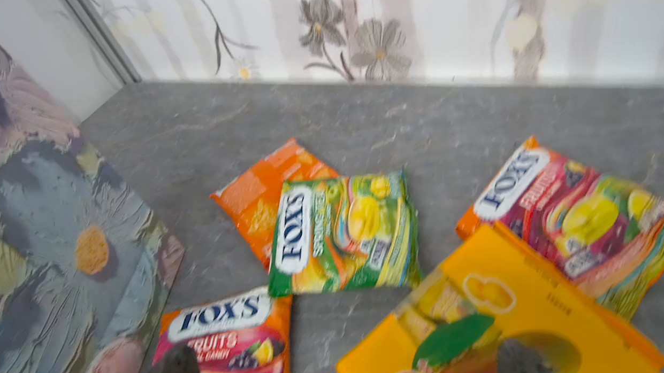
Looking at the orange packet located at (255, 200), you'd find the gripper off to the right in this shot.
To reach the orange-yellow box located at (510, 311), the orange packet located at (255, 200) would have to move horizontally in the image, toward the right.
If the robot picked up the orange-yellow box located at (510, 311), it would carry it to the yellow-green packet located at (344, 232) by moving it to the left in the frame.
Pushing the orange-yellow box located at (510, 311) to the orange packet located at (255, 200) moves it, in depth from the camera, farther
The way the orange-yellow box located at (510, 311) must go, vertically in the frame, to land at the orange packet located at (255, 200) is up.
